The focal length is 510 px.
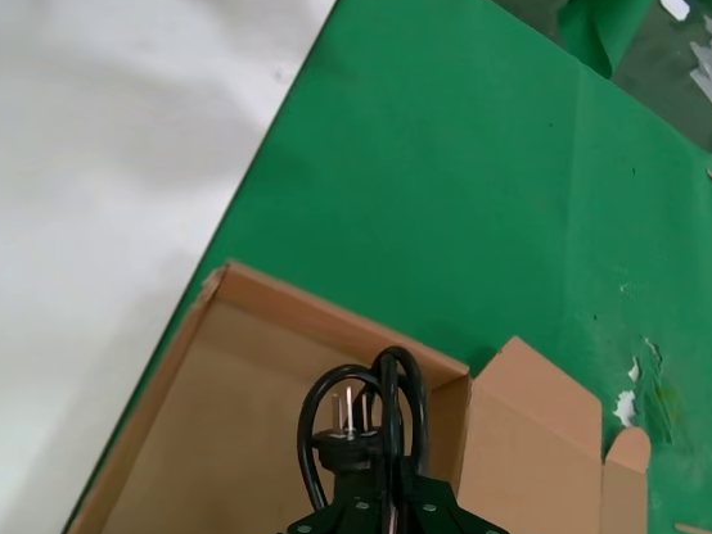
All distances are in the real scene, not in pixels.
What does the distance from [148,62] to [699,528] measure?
604 millimetres

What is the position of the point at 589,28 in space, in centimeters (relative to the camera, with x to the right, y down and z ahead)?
(57.1, -58.3, 123.2)

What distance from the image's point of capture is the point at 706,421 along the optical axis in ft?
1.601

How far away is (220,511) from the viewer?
29.1 centimetres

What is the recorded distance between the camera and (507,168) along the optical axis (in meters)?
0.512

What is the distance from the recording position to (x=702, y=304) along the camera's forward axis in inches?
22.03

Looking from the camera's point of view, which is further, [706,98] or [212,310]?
[706,98]

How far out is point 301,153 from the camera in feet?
1.353

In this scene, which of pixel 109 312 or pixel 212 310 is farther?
pixel 212 310

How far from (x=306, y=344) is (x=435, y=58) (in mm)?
347

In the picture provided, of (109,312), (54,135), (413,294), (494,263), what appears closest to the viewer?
(109,312)

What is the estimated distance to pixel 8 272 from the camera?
0.936 ft

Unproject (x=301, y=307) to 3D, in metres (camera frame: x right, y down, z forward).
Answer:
(-0.034, 0.026, 0.320)

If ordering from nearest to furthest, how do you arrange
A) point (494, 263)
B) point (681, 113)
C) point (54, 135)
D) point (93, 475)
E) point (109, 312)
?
point (93, 475)
point (109, 312)
point (54, 135)
point (494, 263)
point (681, 113)

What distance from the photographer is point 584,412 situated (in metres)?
0.406

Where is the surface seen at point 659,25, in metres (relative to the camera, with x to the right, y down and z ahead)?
(1.644, -1.310, 2.713)

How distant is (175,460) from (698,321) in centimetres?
55.0

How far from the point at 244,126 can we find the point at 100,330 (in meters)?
0.190

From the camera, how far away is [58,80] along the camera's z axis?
0.342m

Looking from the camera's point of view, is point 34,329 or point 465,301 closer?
point 34,329

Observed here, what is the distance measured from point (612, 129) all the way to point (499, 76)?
0.173 meters

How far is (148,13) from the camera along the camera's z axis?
1.295ft

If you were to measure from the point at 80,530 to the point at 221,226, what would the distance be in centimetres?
20.0
